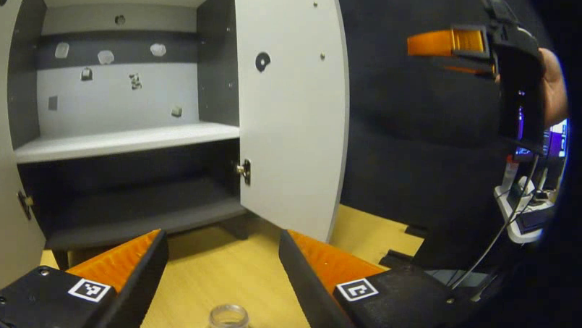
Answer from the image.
Operator: How far is point [183, 22] from me, looking through this camera?
A: 95.0cm
B: 51.7cm
C: 28.1cm
Robot: B
Operator: what is distance of point [65, 98] to the camera
A: 24.1cm
B: 34.3cm
Robot: B
Operator: Between point [170, 95] and point [289, 24], which is nearer the lens?
A: point [170, 95]
B: point [289, 24]
Robot: B
Operator: For this image, determine the depth of point [201, 203].
A: 102.4cm
B: 206.5cm
C: 50.8cm
Robot: C
Operator: For this image, determine the depth of point [315, 152].
A: 12.1cm
B: 24.5cm
C: 17.2cm
D: 35.0cm
Robot: D
